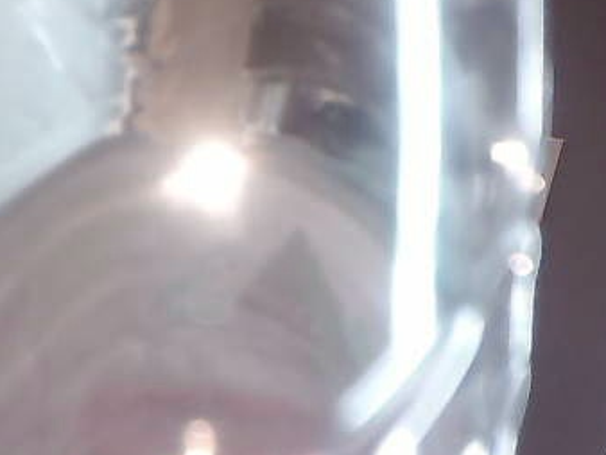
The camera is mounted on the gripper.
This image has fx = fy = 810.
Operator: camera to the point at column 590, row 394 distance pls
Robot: 55.9 centimeters
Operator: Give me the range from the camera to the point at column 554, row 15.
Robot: 50.6 centimeters
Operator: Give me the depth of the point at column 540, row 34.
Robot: 51.1 centimeters
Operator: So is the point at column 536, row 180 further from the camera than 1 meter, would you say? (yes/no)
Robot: No
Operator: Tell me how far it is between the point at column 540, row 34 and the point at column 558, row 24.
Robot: 1.2 centimeters
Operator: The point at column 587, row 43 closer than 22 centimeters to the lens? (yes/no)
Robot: No
